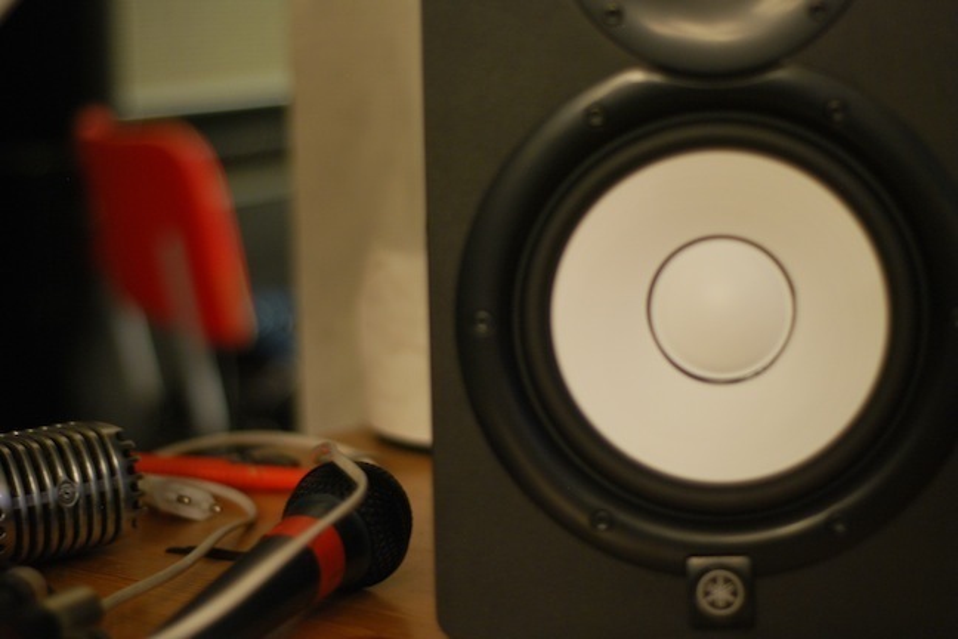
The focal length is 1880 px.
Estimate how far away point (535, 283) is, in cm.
74.2
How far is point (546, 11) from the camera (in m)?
0.742
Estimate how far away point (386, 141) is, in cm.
113.0
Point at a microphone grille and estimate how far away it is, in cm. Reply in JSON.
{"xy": [371, 512], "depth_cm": 80.8}
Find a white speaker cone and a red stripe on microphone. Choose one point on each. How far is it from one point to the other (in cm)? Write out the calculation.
White speaker cone: at (719, 315), depth ≈ 74.2 cm
Red stripe on microphone: at (320, 550), depth ≈ 76.4 cm
Difference in the image plane ≈ 18.5 cm
Depth difference = 76.4 - 74.2 = 2.2 cm
Distance = sqrt(difference in the image plane^2 + depth difference^2) = sqrt(18.5^2 + 2.2^2) = 18.6 cm
